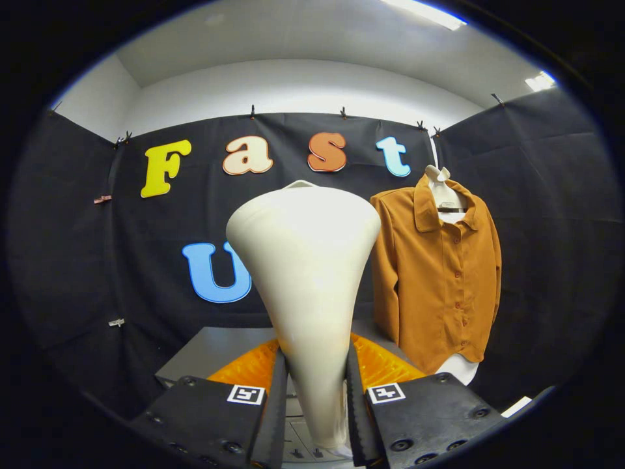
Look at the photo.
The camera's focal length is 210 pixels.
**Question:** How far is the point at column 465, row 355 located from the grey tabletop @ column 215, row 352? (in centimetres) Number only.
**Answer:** 68.2

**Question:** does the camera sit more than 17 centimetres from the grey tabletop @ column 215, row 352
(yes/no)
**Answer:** yes

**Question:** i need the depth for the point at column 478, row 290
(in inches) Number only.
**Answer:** 16.8

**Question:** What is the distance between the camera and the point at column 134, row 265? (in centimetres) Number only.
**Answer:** 75.8

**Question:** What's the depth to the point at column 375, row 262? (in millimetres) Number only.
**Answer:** 468

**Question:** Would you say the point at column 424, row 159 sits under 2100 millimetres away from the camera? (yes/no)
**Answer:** yes

